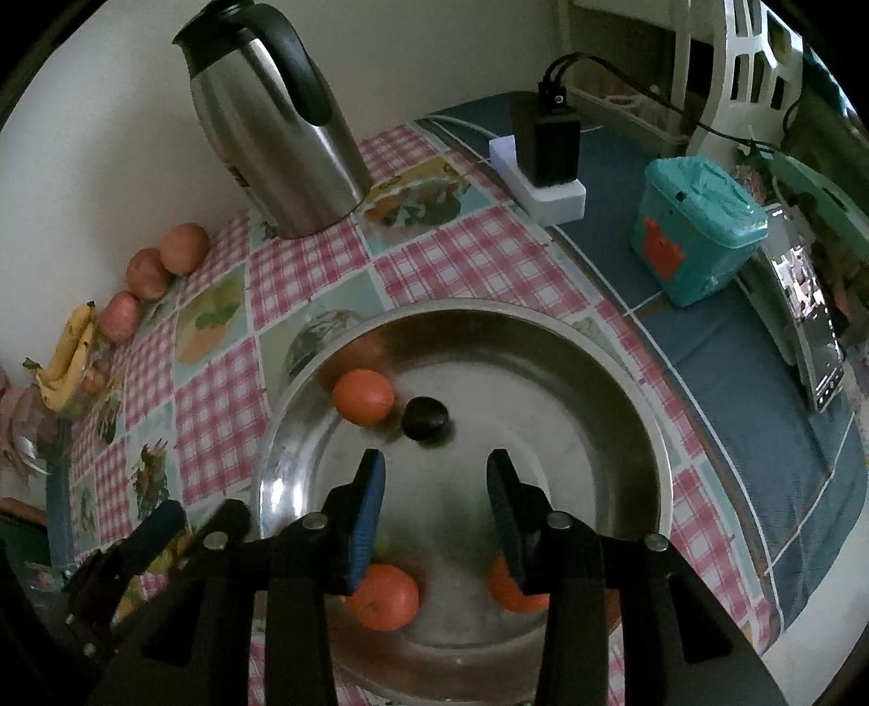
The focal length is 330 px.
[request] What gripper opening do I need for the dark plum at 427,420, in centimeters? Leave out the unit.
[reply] 2.7
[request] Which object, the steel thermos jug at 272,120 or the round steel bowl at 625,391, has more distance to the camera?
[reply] steel thermos jug
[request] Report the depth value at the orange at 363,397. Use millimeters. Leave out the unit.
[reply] 181
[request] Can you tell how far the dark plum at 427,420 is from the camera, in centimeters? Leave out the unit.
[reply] 17.7
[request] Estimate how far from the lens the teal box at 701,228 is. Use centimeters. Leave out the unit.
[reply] 12.7
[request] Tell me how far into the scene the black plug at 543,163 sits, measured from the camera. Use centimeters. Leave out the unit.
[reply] 19.8
